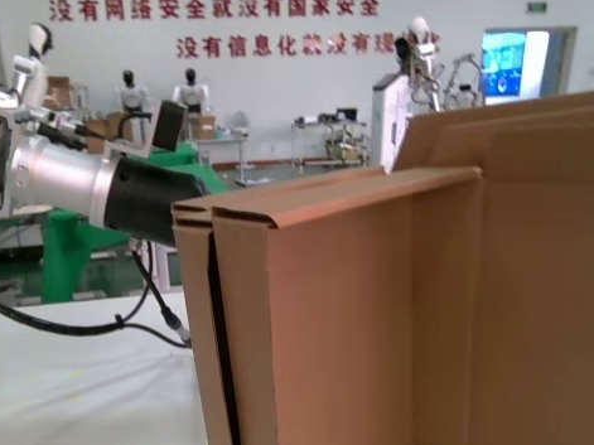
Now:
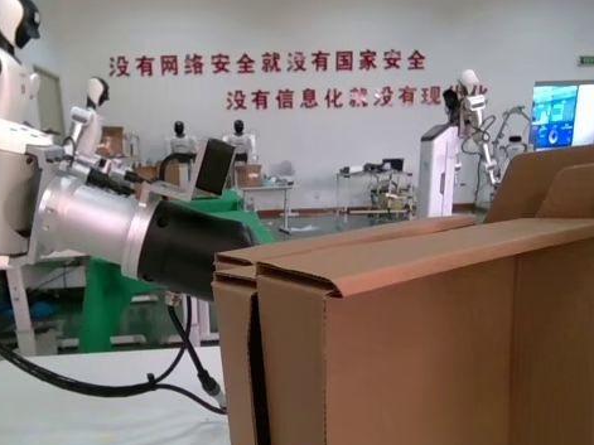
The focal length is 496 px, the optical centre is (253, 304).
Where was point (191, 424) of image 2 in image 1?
[156, 358]
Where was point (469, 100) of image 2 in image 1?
[419, 48]
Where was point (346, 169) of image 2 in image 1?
[300, 119]
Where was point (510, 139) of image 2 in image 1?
[460, 87]
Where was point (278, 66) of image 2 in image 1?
[229, 11]
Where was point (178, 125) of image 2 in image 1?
[127, 74]
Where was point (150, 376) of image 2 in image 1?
[118, 316]
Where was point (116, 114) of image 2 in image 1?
[60, 62]
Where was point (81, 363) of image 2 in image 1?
[51, 310]
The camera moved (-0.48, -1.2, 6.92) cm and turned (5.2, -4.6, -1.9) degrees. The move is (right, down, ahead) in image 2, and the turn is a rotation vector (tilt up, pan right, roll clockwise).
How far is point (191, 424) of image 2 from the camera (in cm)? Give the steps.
Same point in image 1: (156, 358)
Lens distortion: small
With the camera's turn undone = (156, 358) rotated by (-5.2, 4.6, 1.9) degrees = (193, 401)
Shift in y = 401 − 424 = -23 px
Pixels from centre = 401 − 304 = 97 px
Depth = (focal length × move down − pixels from centre × move ahead) ÷ shift = (496 × (-1.2) − 97 × 6.92) ÷ (-23) = (-595.2 − 671.24) ÷ (-23) = -1266.44 ÷ (-23) = 55.1 cm
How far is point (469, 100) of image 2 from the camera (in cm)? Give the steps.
Same point in image 1: (419, 48)
Lens distortion: small
With the camera's turn undone = (419, 48) rotated by (-5.2, 4.6, 1.9) degrees = (464, 102)
Shift in x = 464 − 469 = -5 px, too small to triangulate
Depth by eye ≈ 332.7 cm
